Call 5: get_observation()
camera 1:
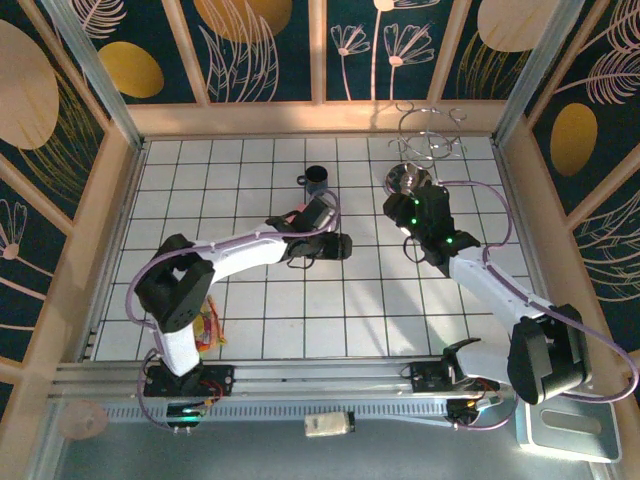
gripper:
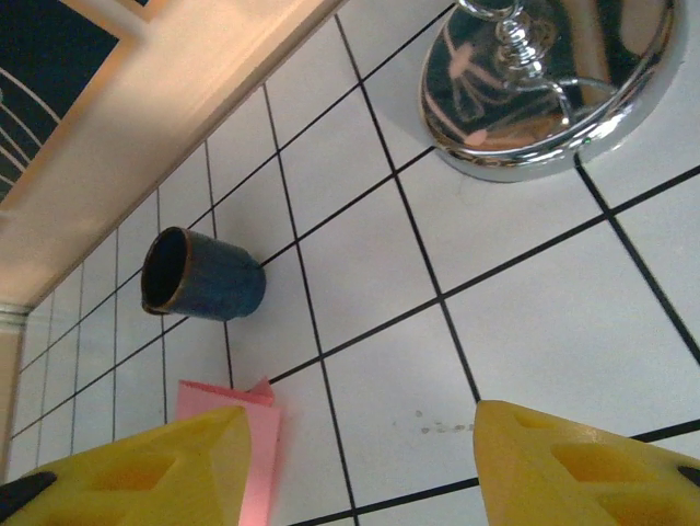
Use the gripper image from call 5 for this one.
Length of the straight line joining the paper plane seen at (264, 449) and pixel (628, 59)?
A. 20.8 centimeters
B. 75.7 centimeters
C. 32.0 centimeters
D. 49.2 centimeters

C.

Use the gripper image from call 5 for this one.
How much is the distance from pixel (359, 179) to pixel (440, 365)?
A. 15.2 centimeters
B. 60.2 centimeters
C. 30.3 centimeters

A.

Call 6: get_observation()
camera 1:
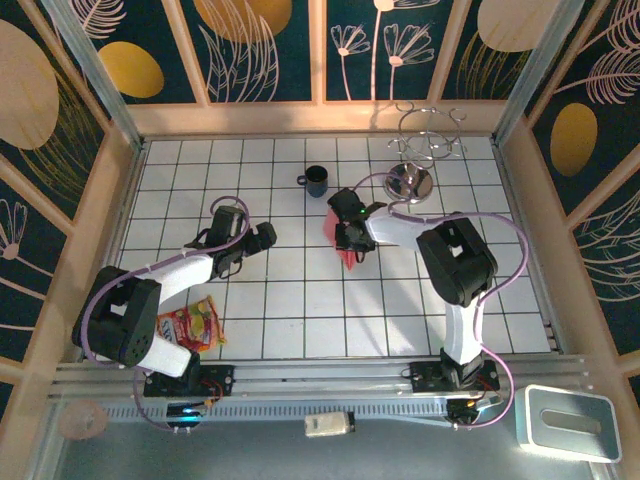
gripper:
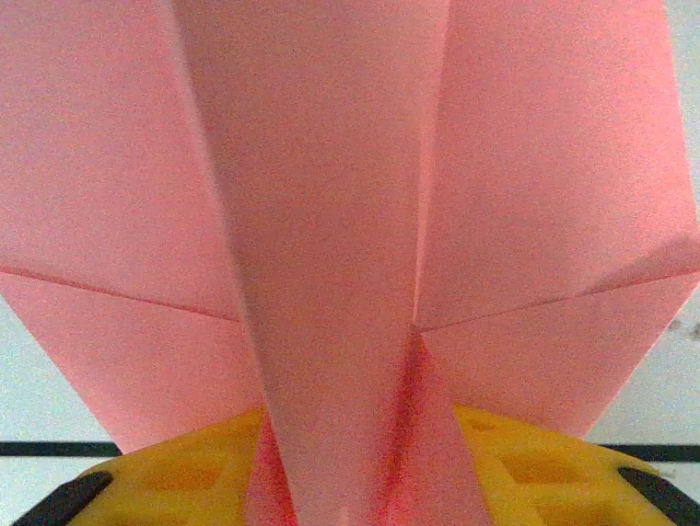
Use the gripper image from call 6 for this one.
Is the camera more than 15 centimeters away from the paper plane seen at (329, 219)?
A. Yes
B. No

B.

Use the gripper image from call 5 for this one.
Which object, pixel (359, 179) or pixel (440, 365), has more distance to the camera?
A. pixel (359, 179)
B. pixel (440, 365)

A.

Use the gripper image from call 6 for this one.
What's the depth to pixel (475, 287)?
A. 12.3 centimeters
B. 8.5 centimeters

B.

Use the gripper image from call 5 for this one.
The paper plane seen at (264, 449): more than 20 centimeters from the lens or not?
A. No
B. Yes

B.

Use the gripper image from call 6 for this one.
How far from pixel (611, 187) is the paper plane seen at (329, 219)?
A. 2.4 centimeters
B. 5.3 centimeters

B.

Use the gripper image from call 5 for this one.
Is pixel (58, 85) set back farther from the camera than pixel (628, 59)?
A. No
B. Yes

B.

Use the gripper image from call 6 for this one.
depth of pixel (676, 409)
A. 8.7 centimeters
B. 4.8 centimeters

A.

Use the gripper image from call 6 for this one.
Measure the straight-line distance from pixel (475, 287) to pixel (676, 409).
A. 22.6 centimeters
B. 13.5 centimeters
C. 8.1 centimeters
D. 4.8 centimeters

D.

